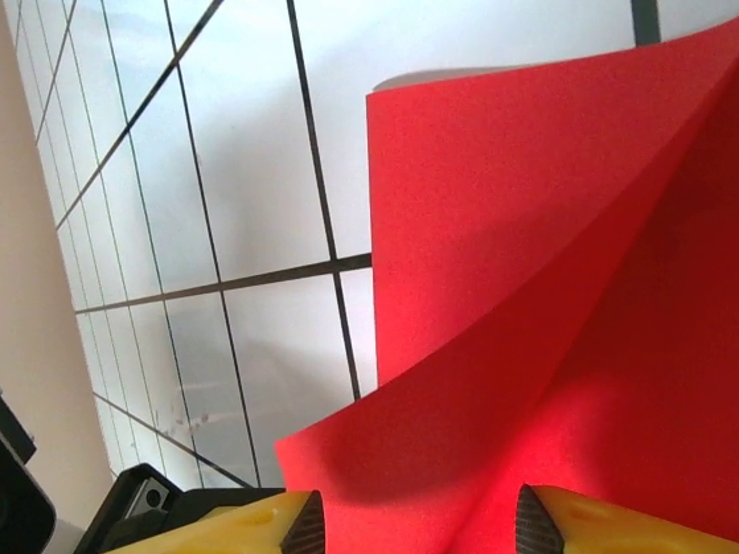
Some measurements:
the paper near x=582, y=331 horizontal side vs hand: right
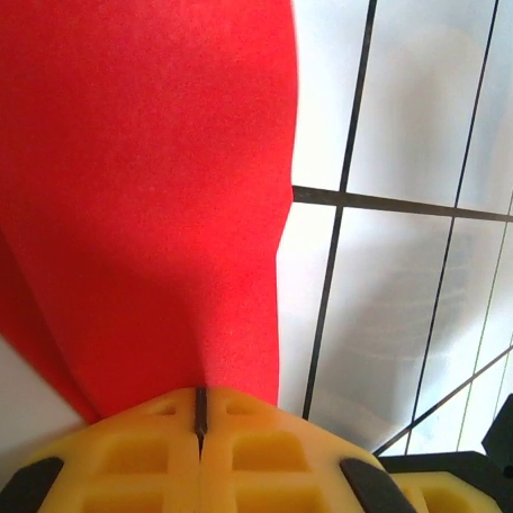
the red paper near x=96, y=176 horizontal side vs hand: left
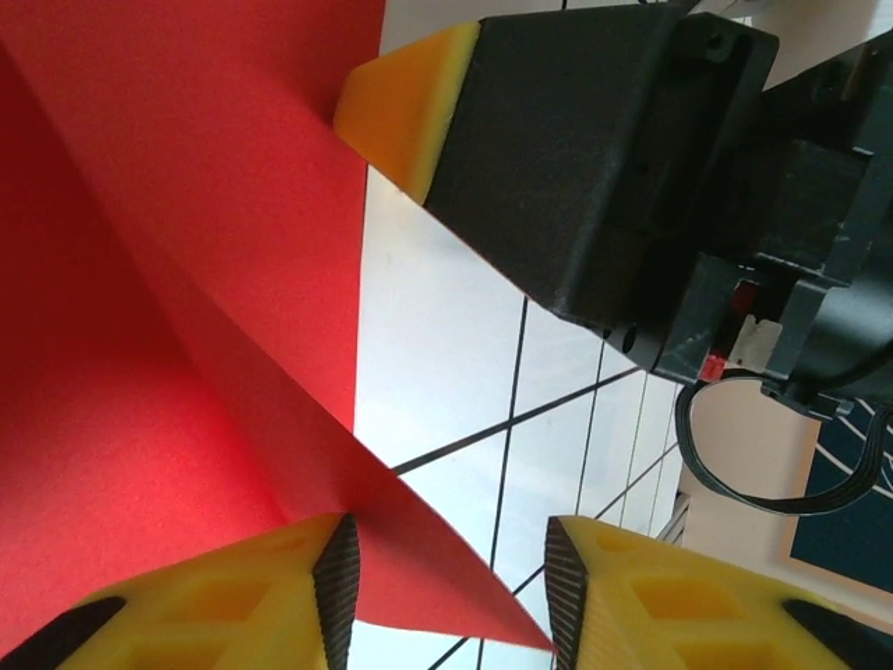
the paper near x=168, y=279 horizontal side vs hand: left
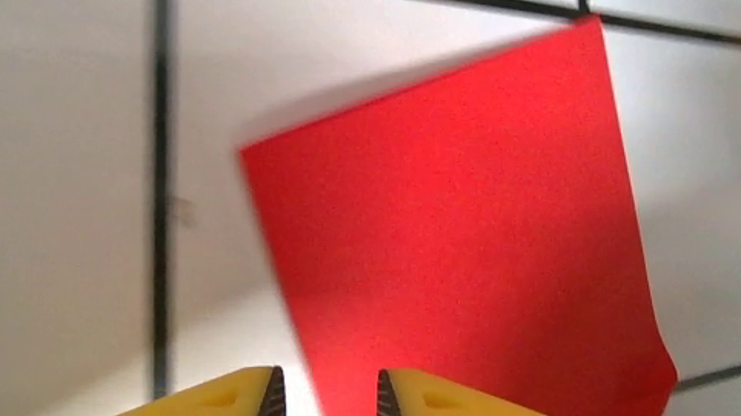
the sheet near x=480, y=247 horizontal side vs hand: right
